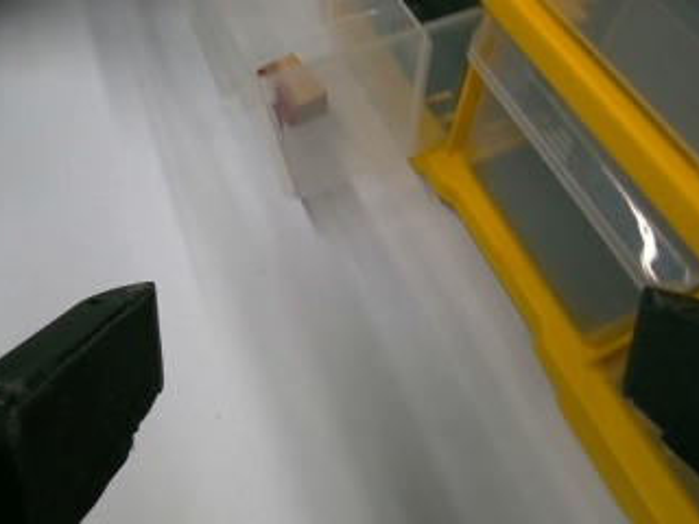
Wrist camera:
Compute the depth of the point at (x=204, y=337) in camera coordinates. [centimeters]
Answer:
23.1
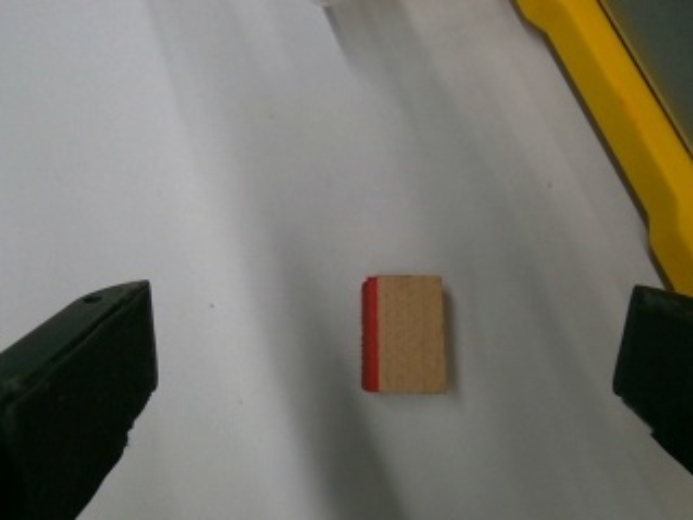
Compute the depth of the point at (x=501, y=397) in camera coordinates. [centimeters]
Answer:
15.4
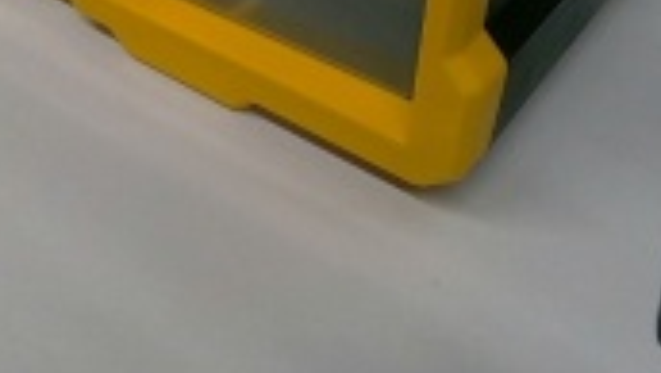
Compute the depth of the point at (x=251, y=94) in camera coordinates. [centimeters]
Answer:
26.5
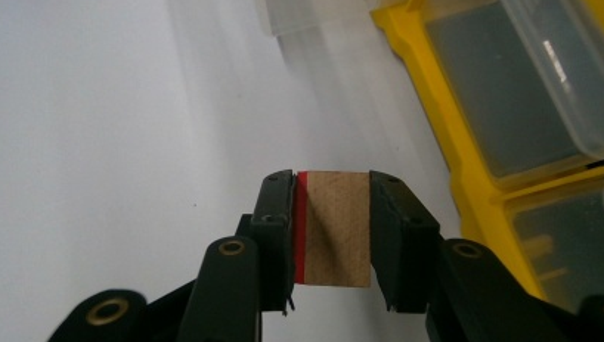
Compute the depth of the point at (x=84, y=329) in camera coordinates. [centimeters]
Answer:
4.9
